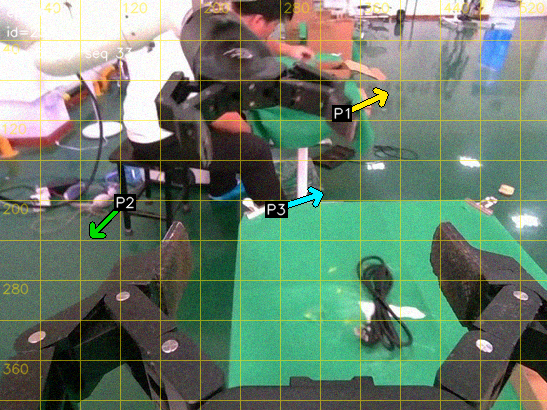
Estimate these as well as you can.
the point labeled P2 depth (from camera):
1.87 meters
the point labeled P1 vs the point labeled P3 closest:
The point labeled P3
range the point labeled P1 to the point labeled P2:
2.95 meters
